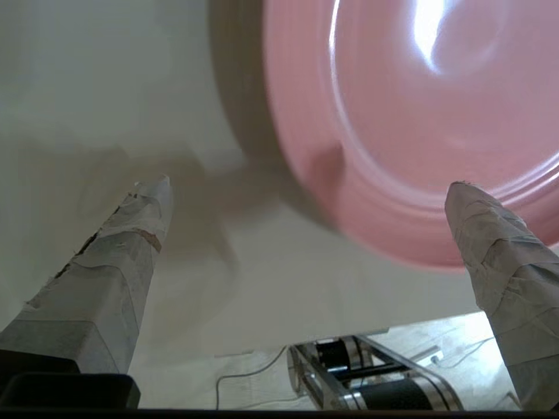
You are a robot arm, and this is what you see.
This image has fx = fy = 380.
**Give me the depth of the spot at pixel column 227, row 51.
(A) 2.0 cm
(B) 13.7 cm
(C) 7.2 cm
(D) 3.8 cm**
B

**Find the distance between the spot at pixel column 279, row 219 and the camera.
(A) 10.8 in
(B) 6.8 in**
B

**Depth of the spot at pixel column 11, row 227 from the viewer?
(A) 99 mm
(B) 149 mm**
B

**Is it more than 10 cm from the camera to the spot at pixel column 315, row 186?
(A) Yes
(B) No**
A

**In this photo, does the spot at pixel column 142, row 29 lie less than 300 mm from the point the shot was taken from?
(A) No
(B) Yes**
B

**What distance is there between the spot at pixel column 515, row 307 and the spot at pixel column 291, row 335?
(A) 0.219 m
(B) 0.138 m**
B

